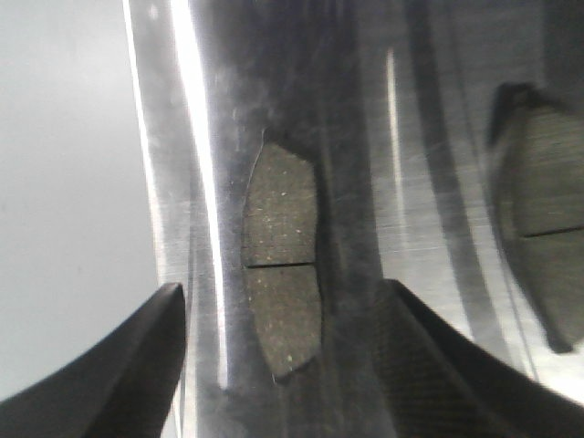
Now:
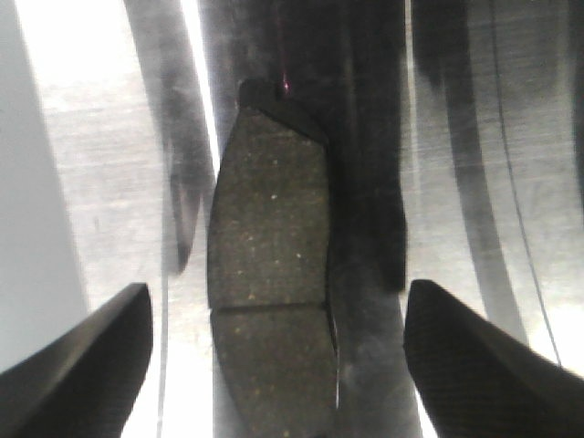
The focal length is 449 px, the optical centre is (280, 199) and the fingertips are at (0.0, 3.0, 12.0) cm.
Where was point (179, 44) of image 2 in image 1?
[228, 108]
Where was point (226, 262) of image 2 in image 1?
[253, 235]
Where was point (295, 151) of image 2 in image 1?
[296, 166]
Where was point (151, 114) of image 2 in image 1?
[209, 148]
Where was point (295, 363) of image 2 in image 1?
[295, 304]
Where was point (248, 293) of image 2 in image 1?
[266, 256]
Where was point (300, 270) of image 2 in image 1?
[299, 241]
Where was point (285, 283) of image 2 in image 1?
[289, 249]
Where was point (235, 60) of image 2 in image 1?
[261, 117]
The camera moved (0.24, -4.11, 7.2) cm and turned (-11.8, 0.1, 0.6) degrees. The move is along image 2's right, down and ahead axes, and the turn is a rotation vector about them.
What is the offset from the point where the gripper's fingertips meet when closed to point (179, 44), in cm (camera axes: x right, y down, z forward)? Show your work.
Match in image 1: (228, 108)
Lens distortion: small
Without the rotation = (228, 108) rotated by (11.8, -0.1, -0.6) degrees = (222, 7)
Shift in x = 222 - 179 = 43 px
Pixels from centre = 222 - 280 = -58 px
Depth = (focal length * move right - pixels from centre * move ahead) / shift = (449 * 0.24 - (-58) * 7.2) / 43 = (107.76 - (-417.6)) / 43 = 525.36 / 43 = 12.2 cm
Right of the camera = (x - centre x) * depth / focal length = (179 - 280) * 12.2 / 449 = -2.7 cm
Down from the camera = (y - centre y) * depth / focal length = (44 - 199) * 12.2 / 449 = -4.2 cm
Offset = (right, down, depth) - fingertips = (-2.7, -4.2, 12.2) - (0.0, 3.0, 12.0) = (-2.7, -7.2, 0.2) cm
Is that point where the fingertips would close? no
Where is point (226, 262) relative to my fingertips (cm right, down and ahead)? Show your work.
Match in image 1: (253, 235)
Lens distortion: small
Without the rotation = (253, 235) rotated by (11.8, -0.1, -0.6) degrees = (252, 142)
Shift in y = 142 - 262 = -120 px
Pixels from centre = 142 - 199 = -57 px
Depth = (focal length * move down - pixels from centre * move ahead) / shift = (449 * (-4.11) - (-57) * 7.2) / (-120) = (-1845.39 - (-410.4)) / (-120) = -1434.99 / (-120) = 12.0 cm
Right of the camera = (x - centre x) * depth / focal length = (226 - 280) * 12.0 / 449 = -1.4 cm
Down from the camera = (y - centre y) * depth / focal length = (262 - 199) * 12.0 / 449 = 1.7 cm
Offset = (right, down, depth) - fingertips = (-1.4, 1.7, 12.0) - (0.0, 3.0, 12.0) = (-1.4, -1.3, 0.0) cm
Is that point where the fingertips would close? maybe
